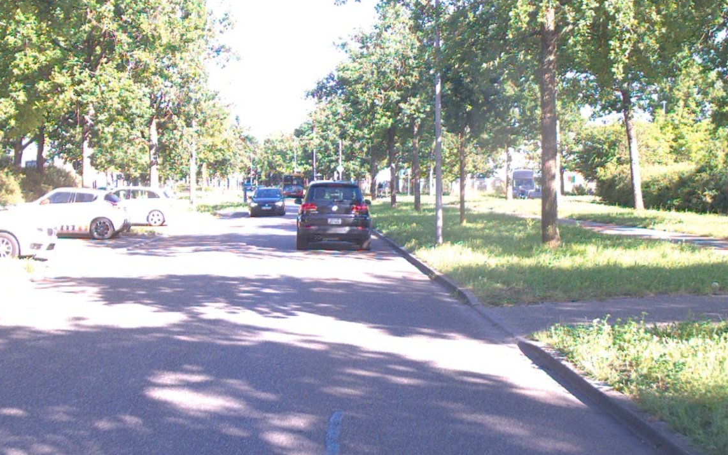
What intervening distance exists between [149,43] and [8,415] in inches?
1125

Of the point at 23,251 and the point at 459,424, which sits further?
the point at 23,251

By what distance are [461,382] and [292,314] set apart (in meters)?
4.41

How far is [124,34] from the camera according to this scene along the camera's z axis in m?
32.4

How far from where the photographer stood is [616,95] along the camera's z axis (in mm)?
39680

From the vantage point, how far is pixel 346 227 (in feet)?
79.5

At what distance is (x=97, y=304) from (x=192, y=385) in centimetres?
606

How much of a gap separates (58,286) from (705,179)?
107ft

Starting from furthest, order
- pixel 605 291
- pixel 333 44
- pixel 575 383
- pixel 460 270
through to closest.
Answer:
pixel 333 44 → pixel 460 270 → pixel 605 291 → pixel 575 383

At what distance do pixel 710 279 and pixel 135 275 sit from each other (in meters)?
9.48

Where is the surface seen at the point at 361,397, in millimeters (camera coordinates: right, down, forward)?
(-20, 1181, 7545)

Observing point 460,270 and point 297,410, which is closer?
point 297,410

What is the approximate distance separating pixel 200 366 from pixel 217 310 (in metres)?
3.79

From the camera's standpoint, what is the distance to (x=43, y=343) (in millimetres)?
10189

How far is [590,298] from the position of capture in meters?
13.3

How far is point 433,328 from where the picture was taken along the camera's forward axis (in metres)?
11.2

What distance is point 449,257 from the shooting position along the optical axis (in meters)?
18.9

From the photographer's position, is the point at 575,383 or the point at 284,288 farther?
the point at 284,288

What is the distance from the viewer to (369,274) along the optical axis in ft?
57.6

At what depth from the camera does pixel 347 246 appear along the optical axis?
2527 centimetres

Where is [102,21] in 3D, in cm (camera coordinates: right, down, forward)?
(-803, -600, 3130)

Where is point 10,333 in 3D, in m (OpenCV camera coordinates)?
(-3.82, 1.08, 11.14)

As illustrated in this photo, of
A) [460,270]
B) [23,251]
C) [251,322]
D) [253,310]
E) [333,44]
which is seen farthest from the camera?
[333,44]
